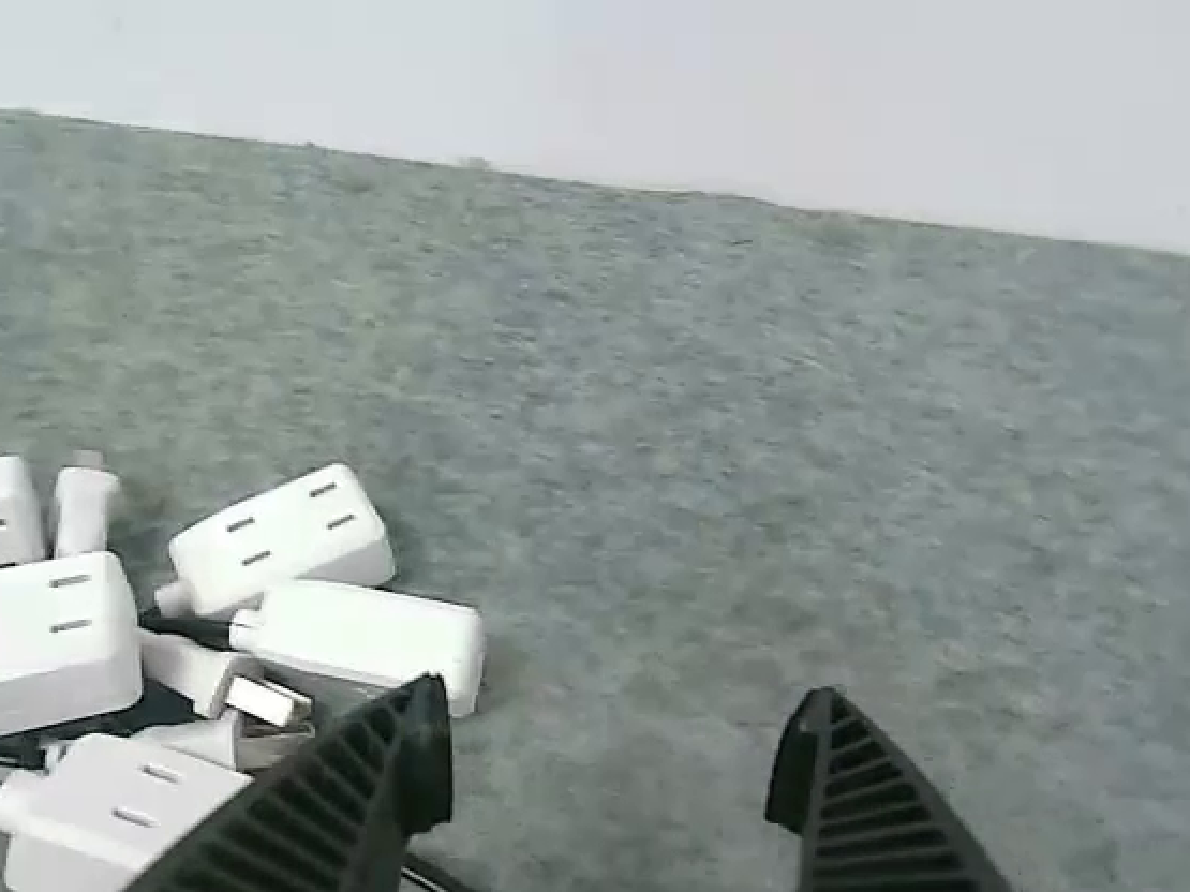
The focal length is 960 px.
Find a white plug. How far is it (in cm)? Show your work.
Position in the image: (316, 526)
Opposite edges: (171, 561), (380, 519)
Size in pixels = √((380 − 171)² + (561 − 519)²) = 213 px
Physical size ≈ 5.0 cm
Depth = focal length × physical size / size in pixels = 960 × 5.0 / 213 = 22.5 cm
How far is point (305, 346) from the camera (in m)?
0.306
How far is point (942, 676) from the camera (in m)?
0.237
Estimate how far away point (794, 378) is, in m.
0.310
